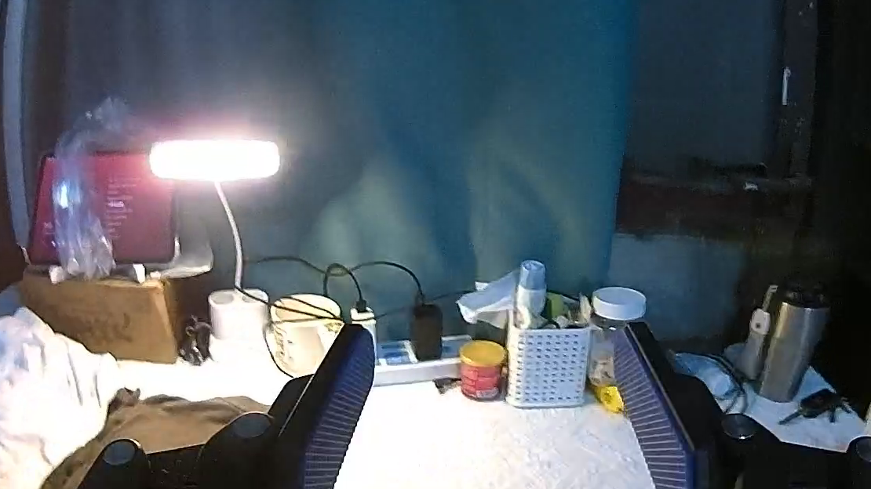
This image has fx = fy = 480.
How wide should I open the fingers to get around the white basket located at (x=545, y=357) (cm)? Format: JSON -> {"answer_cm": 9.7}
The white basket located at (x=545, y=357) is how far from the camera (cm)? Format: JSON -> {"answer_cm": 55.9}
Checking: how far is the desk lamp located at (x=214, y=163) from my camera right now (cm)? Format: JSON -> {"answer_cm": 49.1}
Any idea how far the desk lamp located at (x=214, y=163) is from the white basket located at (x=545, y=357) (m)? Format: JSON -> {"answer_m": 0.455}
